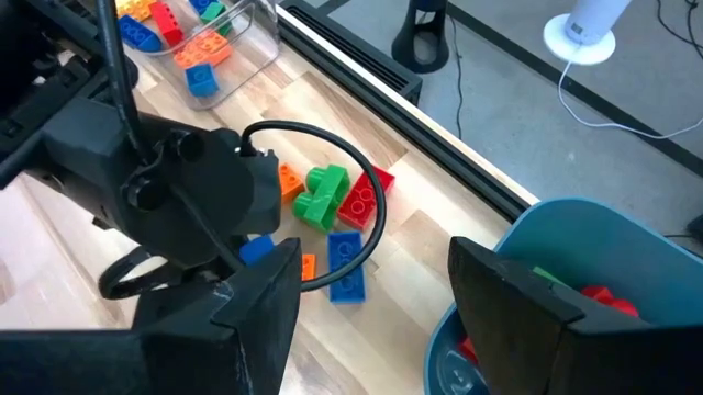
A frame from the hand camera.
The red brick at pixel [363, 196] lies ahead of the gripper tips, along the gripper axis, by 24.3 cm.
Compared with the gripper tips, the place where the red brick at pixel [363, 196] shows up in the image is higher.
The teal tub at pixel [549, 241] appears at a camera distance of 28.5 cm.
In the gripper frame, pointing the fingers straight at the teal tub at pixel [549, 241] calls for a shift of 14.9 cm to the right and 8.0 cm down.
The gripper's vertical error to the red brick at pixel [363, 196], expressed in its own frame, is 7.4 cm down.
